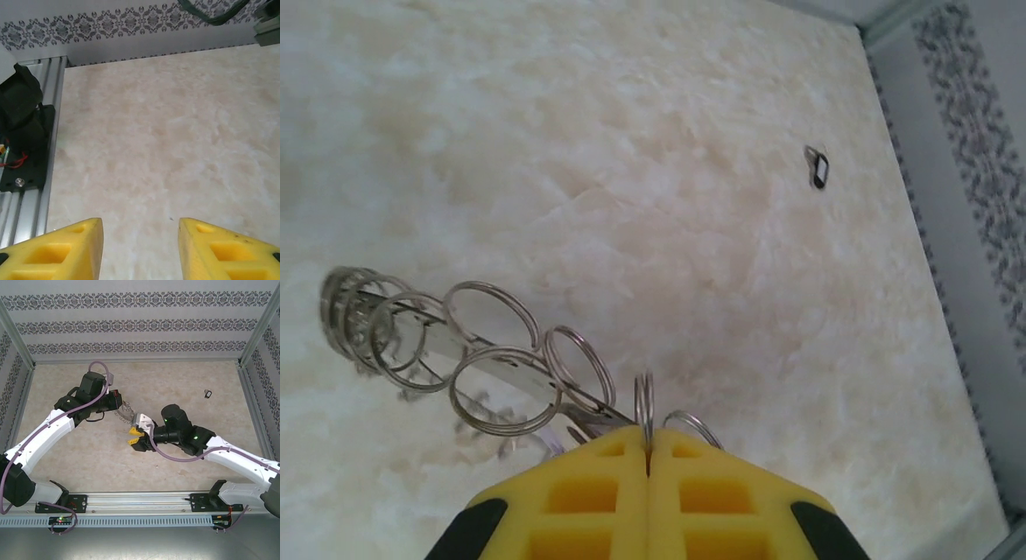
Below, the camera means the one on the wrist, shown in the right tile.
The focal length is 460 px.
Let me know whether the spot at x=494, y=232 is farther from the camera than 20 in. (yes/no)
no

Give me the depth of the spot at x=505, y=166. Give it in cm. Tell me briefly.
From the viewpoint of this photo, the spot at x=505, y=166 is 34.0 cm away.

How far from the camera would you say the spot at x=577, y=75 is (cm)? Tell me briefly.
In camera coordinates, the spot at x=577, y=75 has a depth of 39.2 cm.

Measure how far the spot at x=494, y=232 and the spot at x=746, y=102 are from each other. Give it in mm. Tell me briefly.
The real-world distance between the spot at x=494, y=232 and the spot at x=746, y=102 is approximately 322 mm.

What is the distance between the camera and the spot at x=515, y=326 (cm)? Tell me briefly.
From the lens, the spot at x=515, y=326 is about 31.6 cm away.

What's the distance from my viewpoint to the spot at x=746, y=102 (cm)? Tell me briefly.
The spot at x=746, y=102 is at a depth of 49.9 cm.

